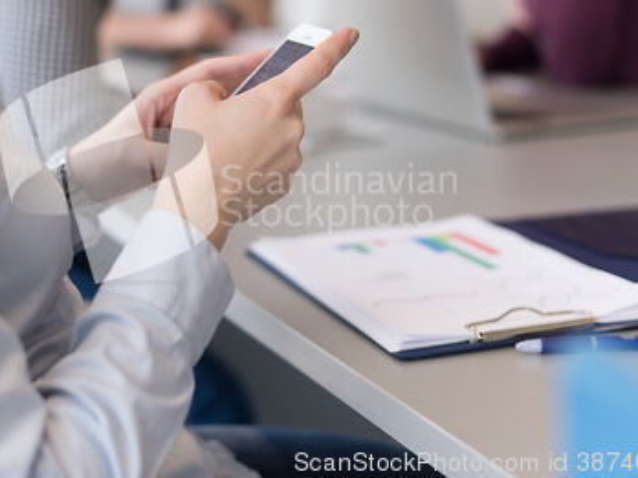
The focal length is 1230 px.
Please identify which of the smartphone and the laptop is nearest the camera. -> smartphone
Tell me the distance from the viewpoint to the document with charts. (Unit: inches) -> 34.9
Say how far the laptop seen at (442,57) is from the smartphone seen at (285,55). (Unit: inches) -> 24.6
